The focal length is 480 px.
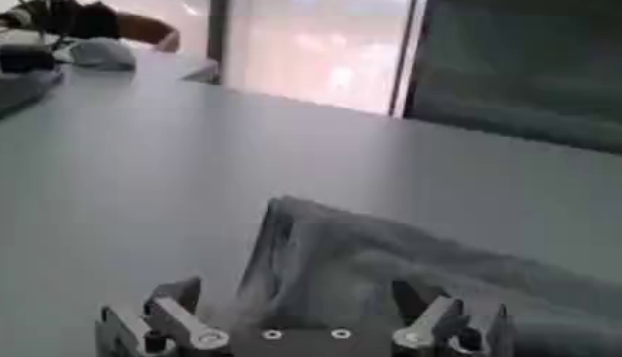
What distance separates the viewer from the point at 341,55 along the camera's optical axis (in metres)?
1.746

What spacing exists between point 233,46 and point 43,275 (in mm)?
1683

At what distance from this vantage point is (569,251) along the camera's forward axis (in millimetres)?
342

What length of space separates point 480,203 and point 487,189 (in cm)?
4.2

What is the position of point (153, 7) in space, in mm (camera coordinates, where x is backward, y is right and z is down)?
(-1809, -621, -672)

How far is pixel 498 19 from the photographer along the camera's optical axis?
1.416 m

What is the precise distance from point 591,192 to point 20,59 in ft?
2.182

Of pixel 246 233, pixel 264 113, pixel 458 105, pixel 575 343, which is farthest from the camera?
pixel 458 105

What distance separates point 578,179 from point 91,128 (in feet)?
1.579

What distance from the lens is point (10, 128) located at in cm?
40.0

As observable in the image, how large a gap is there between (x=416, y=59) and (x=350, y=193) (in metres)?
0.722

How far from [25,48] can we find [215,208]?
1.500ft

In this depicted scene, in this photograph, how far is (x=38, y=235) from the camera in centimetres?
25.7

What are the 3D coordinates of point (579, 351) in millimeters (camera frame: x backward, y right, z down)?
(-218, 116, 76)

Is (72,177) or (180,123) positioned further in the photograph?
(180,123)

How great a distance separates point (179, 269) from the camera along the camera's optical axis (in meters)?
0.248

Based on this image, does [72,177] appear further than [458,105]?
No

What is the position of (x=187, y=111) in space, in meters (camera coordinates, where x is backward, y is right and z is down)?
(-0.531, -0.141, -0.076)

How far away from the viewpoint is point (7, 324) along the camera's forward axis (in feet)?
0.628

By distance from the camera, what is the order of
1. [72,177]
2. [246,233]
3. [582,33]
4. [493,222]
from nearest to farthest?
[246,233], [72,177], [493,222], [582,33]

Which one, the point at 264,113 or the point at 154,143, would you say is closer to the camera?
the point at 154,143

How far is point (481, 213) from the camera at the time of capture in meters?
0.380

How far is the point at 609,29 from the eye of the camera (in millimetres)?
1386
